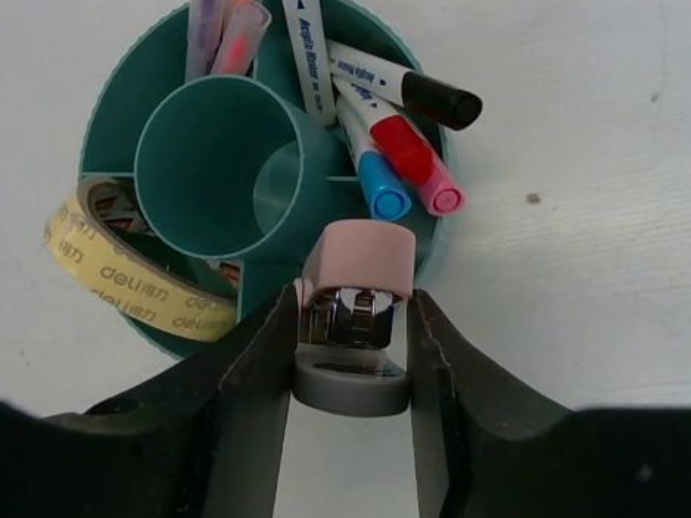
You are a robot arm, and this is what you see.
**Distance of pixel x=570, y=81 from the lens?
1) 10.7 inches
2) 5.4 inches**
1) 10.7 inches

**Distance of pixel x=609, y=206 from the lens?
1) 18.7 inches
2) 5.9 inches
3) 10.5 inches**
3) 10.5 inches

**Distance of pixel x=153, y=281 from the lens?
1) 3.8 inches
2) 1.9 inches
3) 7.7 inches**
3) 7.7 inches

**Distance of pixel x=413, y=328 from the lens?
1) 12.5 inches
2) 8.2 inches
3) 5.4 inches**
3) 5.4 inches

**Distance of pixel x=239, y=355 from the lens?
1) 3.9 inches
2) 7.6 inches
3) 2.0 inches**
1) 3.9 inches

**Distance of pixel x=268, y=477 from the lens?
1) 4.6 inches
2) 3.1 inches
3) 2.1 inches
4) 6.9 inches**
1) 4.6 inches

